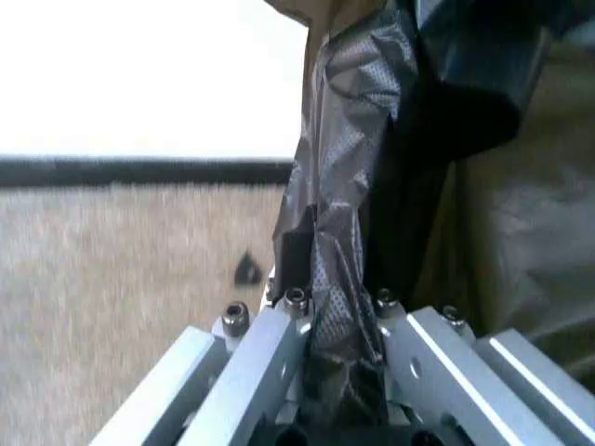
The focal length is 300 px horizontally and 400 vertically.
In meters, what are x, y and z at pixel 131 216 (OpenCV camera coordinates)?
(-0.281, -0.008, 0.508)

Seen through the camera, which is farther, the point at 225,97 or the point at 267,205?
the point at 267,205

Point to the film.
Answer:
[363,139]

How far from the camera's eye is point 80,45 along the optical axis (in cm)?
37.0

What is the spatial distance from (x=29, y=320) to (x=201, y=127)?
31.6 cm

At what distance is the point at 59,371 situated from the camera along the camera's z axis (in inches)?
15.60

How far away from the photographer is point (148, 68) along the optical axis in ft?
1.33

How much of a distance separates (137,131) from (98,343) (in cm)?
24.1

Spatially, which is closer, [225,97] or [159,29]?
[159,29]

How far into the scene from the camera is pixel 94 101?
421mm

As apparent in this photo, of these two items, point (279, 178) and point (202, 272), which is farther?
point (279, 178)

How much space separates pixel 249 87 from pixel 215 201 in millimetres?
180

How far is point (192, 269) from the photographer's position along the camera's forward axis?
494 mm

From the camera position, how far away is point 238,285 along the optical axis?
49.8cm

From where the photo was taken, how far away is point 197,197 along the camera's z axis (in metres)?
0.55

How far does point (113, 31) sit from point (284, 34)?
0.21 m

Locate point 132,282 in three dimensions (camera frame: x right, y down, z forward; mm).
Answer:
(-255, 69, 465)

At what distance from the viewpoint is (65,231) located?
47.5 centimetres
